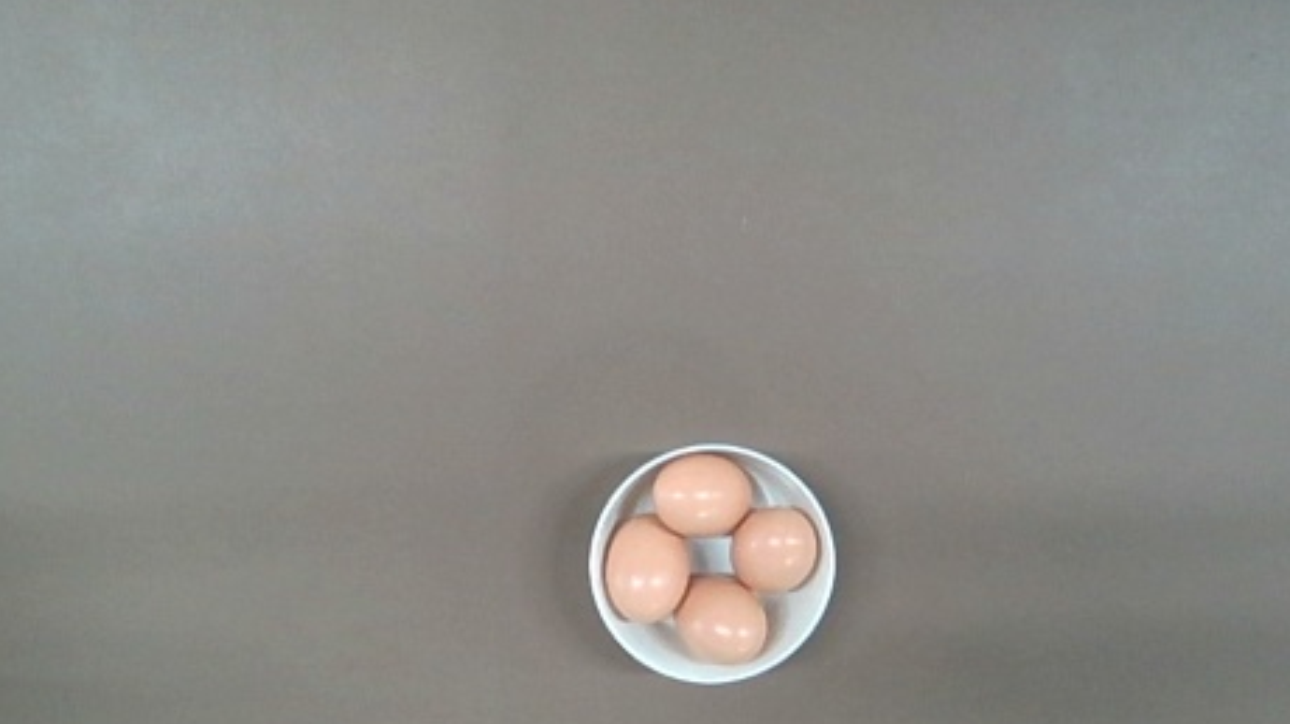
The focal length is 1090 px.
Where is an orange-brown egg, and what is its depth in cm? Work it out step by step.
Location: (719, 615)
Endpoints: (677, 620), (766, 620)
Span in the image = 766 − 677 = 89 px
Real span ≈ 4.5 cm
Depth = focal length × real span / span in the image = 1090 × 4.5 / 89 = 55.1 cm
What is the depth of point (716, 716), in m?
0.592
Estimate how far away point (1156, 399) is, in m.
0.566
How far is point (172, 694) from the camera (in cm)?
58.9
